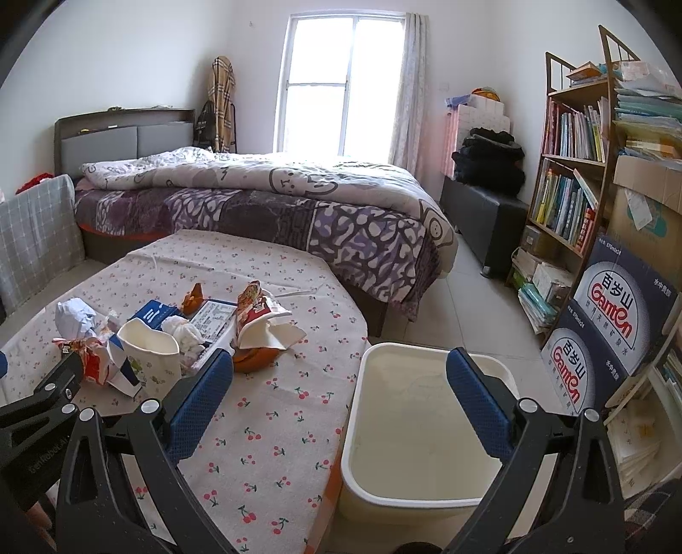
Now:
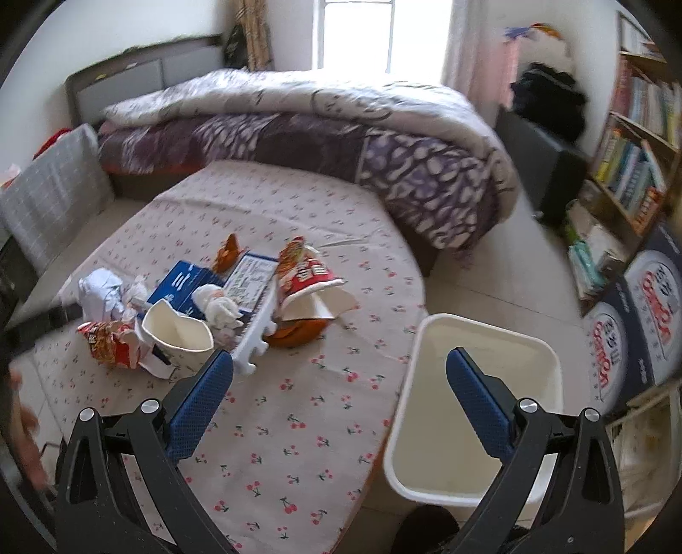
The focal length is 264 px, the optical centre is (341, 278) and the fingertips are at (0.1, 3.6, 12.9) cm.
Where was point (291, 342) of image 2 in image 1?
[247, 367]
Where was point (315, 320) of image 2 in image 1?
[268, 349]
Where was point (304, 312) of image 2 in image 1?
[259, 342]
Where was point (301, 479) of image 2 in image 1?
[258, 487]
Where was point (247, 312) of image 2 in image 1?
[209, 342]
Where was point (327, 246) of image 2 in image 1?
[279, 297]
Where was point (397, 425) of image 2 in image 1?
[350, 434]
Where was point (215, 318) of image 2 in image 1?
[180, 341]
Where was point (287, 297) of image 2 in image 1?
[244, 326]
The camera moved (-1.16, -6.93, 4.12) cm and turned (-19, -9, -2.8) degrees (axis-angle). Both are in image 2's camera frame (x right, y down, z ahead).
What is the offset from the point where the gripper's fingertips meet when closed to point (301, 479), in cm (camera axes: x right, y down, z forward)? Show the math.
Same point in image 1: (258, 487)
Lens distortion: noticeable, but triangulation still works here
Corrected for the turn = (258, 487) rotated by (19, 9, 2.8) degrees = (306, 364)
Disparity in y = 364 - 479 = -115 px
Pixels from centre = 364 - 278 = 86 px
Depth = (focal length * move down - pixels from centre * move ahead) / disparity = (264 * (-6.93) - 86 * 4.12) / (-115) = (-1829.52 - 354.32) / (-115) = -2183.84 / (-115) = 19.0 cm
Right of the camera: about -3.7 cm
Down from the camera: about 18.7 cm
From the fingertips = (right, down, depth) - fingertips = (-3.7, 18.7, 19.0) - (0.1, 3.6, 12.9) = (-3.8, 15.1, 6.1) cm
Would closing now pinch that exact spot? no
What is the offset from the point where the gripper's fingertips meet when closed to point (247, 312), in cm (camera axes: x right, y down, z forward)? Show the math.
Same point in image 1: (209, 342)
Lens distortion: too large to triangulate
Depth by eye: about 28.6 cm
Right of the camera: about -10.7 cm
Down from the camera: about 3.9 cm
From the fingertips = (right, down, depth) - fingertips = (-10.7, 3.9, 28.6) - (0.1, 3.6, 12.9) = (-10.8, 0.3, 15.7) cm
Would closing now pinch that exact spot? no
